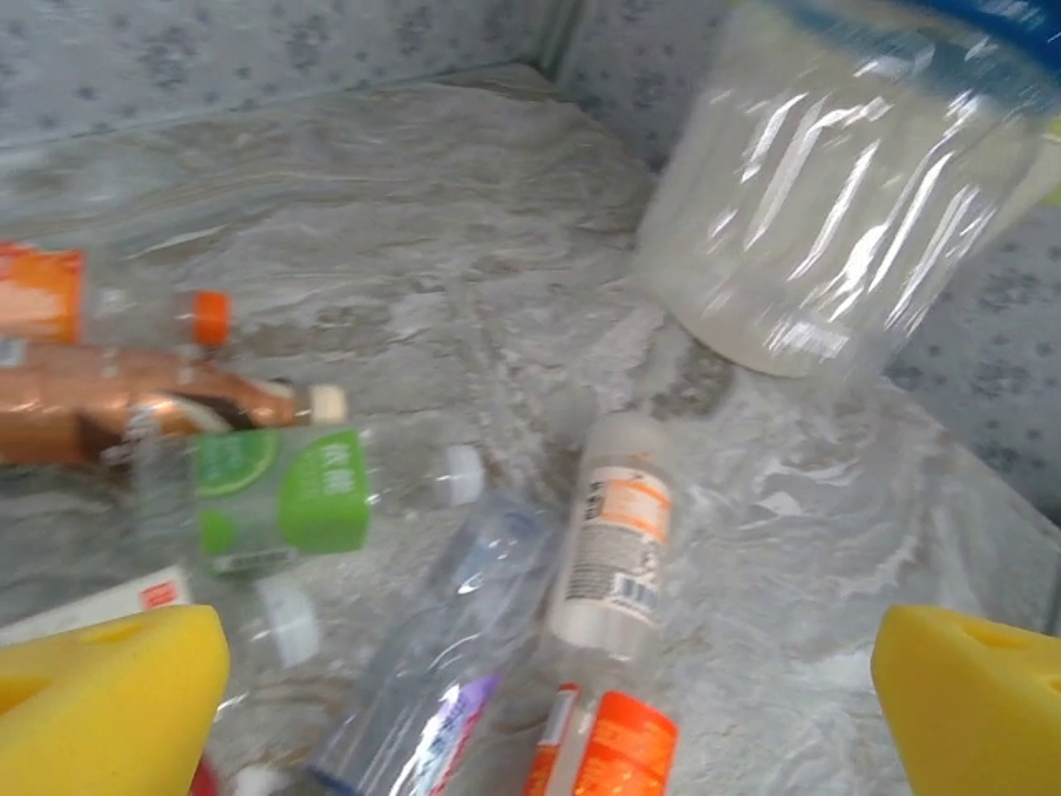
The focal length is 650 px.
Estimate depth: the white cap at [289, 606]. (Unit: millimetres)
275 millimetres.
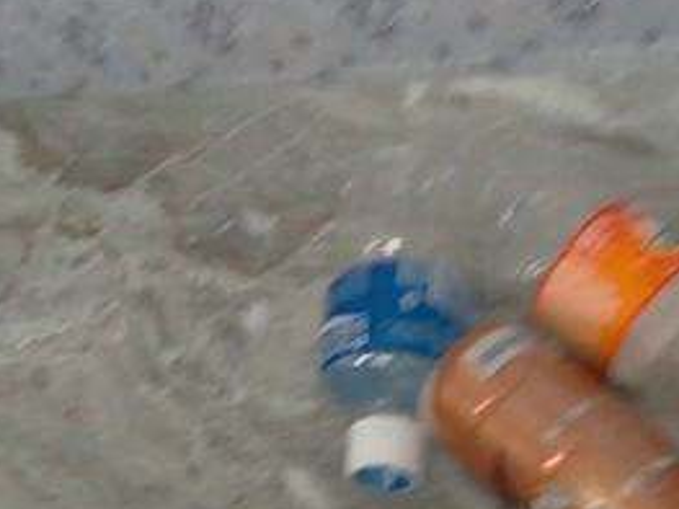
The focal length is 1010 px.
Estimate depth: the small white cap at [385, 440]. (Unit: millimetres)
400 millimetres.
